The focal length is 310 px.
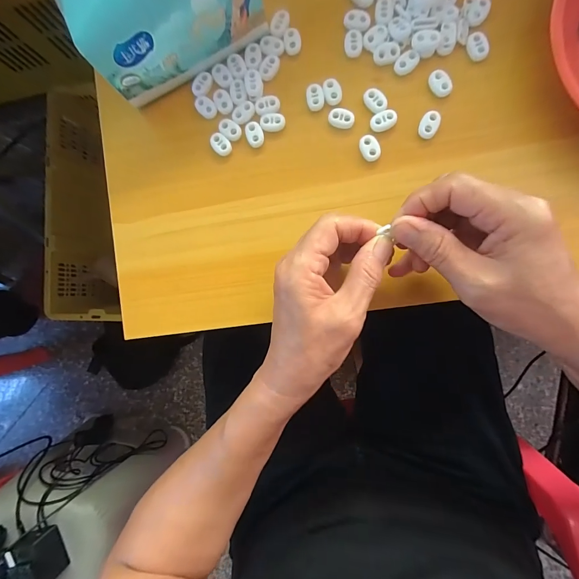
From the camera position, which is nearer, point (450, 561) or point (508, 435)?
point (450, 561)

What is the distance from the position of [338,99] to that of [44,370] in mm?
1038

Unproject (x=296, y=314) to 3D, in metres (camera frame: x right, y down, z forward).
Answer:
(0.004, 0.016, 0.199)

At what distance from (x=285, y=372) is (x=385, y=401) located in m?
0.238

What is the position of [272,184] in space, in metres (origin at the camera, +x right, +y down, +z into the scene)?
(-0.015, -0.095, 0.282)

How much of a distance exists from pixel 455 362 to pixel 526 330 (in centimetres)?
20.5

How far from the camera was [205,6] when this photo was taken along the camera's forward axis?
0.785 feet

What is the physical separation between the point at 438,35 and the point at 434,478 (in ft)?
1.407

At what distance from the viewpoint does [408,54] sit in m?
0.262

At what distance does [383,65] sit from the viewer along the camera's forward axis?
0.885 ft

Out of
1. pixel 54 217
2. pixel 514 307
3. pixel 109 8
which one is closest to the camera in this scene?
pixel 514 307

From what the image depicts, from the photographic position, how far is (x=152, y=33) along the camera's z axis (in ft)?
0.774

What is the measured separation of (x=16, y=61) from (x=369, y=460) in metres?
1.133

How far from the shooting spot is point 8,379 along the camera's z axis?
893mm

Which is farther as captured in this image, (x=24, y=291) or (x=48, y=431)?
(x=48, y=431)

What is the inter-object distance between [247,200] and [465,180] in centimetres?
17.6

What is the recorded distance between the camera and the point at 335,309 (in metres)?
0.196

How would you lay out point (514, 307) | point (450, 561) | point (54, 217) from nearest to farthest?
point (514, 307) → point (450, 561) → point (54, 217)

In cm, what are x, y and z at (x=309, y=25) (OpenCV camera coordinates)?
(1.7, -23.2, 27.3)

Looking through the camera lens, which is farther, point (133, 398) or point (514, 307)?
point (133, 398)

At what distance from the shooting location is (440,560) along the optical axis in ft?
0.865

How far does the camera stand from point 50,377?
0.879 meters

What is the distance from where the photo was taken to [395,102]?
10.59 inches
